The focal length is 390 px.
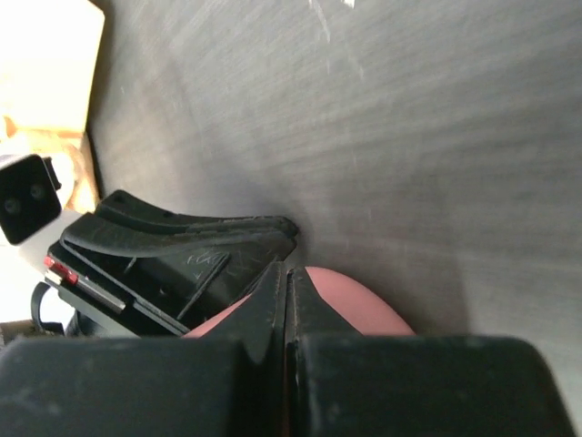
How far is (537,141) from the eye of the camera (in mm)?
104

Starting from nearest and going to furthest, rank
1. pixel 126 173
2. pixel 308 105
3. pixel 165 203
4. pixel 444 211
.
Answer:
pixel 444 211 < pixel 308 105 < pixel 165 203 < pixel 126 173

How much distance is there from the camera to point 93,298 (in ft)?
0.696

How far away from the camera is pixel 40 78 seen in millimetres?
358

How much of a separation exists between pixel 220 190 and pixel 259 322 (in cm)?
19.4

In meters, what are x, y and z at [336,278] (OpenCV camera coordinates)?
(0.021, 0.028, 0.184)

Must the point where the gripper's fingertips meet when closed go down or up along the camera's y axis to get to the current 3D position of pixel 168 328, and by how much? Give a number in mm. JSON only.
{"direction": "down", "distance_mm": 37}

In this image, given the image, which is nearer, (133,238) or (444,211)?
(444,211)

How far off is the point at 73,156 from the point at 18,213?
12.24 inches

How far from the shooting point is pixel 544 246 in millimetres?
113

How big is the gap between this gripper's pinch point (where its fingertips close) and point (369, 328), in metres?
0.041

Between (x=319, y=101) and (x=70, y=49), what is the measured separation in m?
0.266

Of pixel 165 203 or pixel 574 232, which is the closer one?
pixel 574 232

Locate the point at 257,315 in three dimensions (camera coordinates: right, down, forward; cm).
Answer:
(-0.8, 2.2, 9.1)

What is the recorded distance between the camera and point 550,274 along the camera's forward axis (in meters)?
0.114

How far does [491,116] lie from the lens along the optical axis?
11.1cm

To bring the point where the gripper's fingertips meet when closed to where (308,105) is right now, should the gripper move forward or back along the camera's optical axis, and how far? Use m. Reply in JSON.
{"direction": "forward", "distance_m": 0.021}

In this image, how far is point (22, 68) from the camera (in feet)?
1.197

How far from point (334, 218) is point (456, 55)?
9.1cm

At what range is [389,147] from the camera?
0.471ft

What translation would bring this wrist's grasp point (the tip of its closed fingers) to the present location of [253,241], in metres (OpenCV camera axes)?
(-0.018, -0.008, 0.057)

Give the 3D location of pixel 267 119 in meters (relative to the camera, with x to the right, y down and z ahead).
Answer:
(-0.012, -0.049, 0.198)

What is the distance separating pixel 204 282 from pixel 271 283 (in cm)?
10.1

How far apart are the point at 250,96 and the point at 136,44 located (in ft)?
0.481

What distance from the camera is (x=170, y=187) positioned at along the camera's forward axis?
352 mm

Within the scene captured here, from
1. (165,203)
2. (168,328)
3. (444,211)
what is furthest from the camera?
(165,203)

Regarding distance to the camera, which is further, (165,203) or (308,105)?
(165,203)
